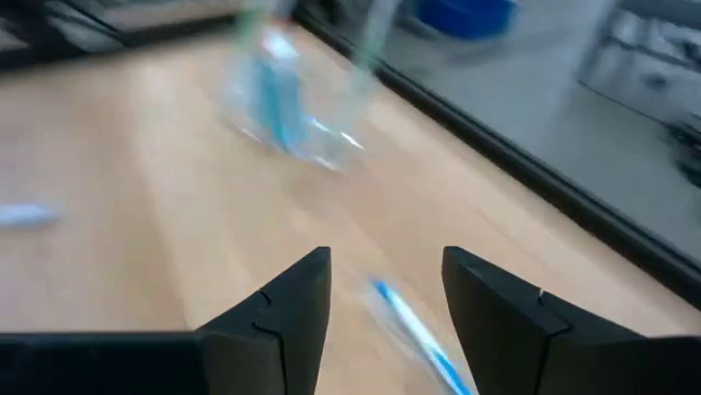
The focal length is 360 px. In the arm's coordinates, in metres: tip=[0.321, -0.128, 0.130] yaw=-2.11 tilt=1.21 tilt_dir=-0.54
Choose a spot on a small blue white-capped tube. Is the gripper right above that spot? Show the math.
Small blue white-capped tube: at (412, 325)
Going straight down, the gripper lands: below the image
Error right in the image ≈ 0.029 m
Error up in the image ≈ 0.050 m
Image right, in the arm's axes = (cos(yaw), sin(yaw)) = (cos(-2.11), sin(-2.11)) = (-0.513, -0.858)
Image up, in the arm's axes = (-sin(yaw), cos(yaw)) = (0.858, -0.513)
Move = error right * image right + error up * image up = 0.029 * (-0.513, -0.858) + 0.050 * (0.858, -0.513) = (0.028, -0.051) m
Goal = tip + move = (0.321, -0.128) + (0.028, -0.051) = (0.349, -0.179) m
Distance to move = sqrt(0.028^2 + (-0.051)^2) = 0.058 m
Lined up (within 0.02 m)? 0.058 >= 0.02, so no
